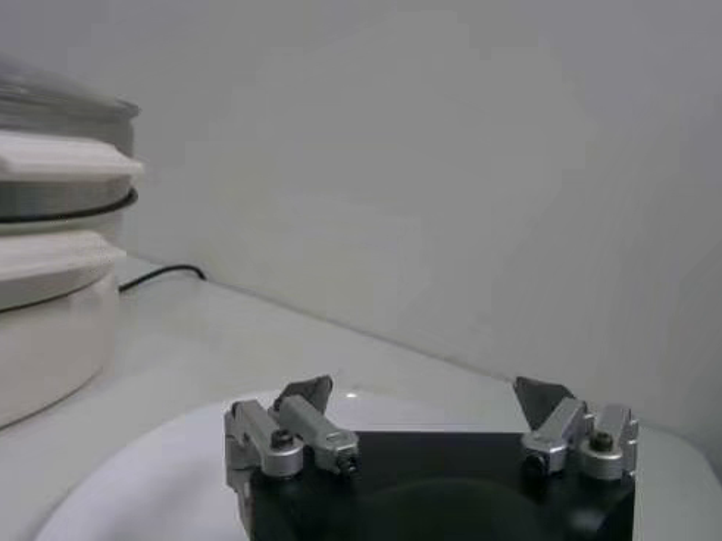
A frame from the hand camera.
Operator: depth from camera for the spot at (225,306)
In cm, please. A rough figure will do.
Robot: 62 cm
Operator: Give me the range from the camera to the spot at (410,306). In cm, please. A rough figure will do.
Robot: 59 cm
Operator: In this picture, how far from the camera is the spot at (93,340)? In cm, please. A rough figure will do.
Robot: 40 cm
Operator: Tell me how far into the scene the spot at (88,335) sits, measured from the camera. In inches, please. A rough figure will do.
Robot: 15 in
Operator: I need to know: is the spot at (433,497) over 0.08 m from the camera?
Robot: yep
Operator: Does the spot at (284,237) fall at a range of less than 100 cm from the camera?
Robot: yep
